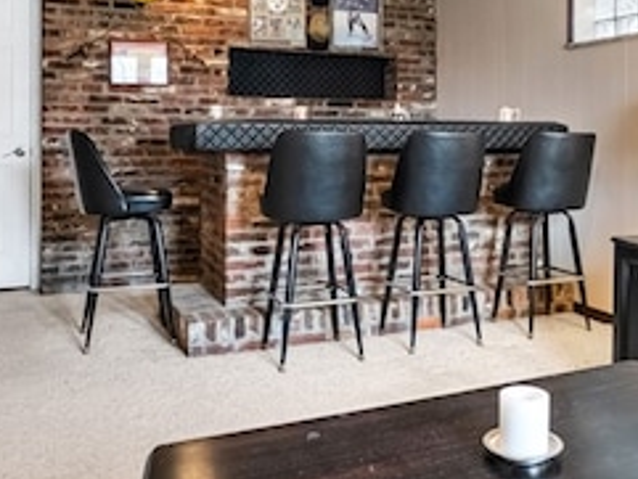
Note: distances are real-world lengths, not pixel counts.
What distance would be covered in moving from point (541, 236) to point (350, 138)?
167 centimetres

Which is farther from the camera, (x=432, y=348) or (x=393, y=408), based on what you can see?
(x=432, y=348)

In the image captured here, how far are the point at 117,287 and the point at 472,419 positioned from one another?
13.9 ft

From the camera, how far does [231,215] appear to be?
4.08m

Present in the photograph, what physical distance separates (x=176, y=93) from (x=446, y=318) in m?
2.54

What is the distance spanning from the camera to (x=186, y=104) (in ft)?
18.5

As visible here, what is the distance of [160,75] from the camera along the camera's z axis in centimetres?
555

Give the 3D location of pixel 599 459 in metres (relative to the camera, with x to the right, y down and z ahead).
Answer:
(0.50, 0.38, 1.43)

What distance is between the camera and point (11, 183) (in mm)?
5584

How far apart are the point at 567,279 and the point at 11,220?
3.66 metres

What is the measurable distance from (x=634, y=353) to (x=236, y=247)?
1.96 m

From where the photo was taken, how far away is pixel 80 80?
5417 millimetres

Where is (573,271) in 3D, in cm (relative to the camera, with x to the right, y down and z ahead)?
(154, 18, 474)

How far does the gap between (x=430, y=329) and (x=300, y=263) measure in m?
0.77

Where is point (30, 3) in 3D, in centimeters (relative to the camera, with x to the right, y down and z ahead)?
(-193, -161, 545)

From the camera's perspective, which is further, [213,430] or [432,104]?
[432,104]

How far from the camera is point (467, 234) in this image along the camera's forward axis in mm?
4441

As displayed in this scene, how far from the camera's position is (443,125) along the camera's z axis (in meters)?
4.14

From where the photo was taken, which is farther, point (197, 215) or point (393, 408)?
point (197, 215)

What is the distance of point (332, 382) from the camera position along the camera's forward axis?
139 inches

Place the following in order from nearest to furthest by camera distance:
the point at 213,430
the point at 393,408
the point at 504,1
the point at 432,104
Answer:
the point at 393,408 → the point at 213,430 → the point at 504,1 → the point at 432,104

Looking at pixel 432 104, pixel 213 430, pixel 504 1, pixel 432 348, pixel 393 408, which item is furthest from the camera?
pixel 432 104

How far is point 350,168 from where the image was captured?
3582 mm
